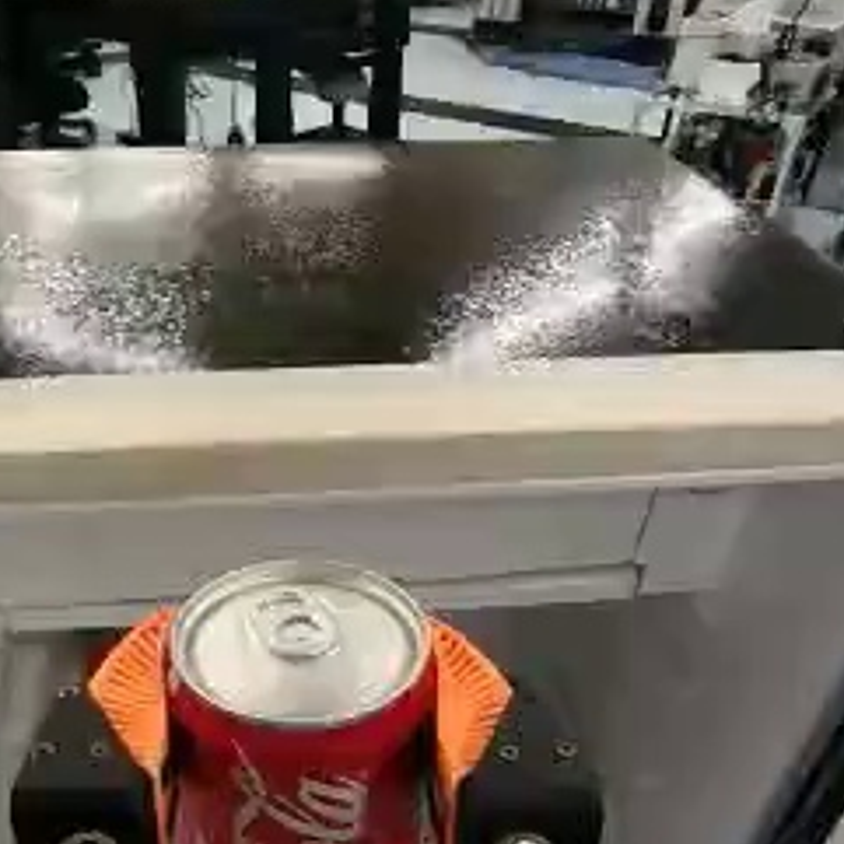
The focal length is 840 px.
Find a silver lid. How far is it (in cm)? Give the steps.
Position in the image: (281, 642)
Endpoints: (173, 644), (429, 644)
Apparent size = 429 − 173 = 256 px
Physical size ≈ 5.4 cm
Distance = focal length × physical size ÷ apparent size = 840 × 5.4 ÷ 256 = 17.7 cm
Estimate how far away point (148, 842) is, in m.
0.135
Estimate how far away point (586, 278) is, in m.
0.381
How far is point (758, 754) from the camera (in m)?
0.426
